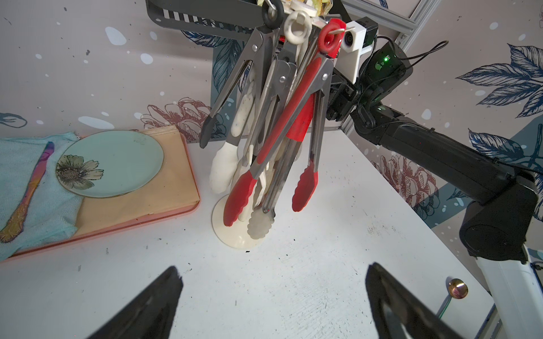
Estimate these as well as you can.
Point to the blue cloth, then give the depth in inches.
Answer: <44, 205>, 13.9 in
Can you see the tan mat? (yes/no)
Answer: yes
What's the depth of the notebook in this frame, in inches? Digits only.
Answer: notebook not visible
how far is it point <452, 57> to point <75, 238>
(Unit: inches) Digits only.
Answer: 41.4
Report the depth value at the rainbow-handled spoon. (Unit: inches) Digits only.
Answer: 19.7
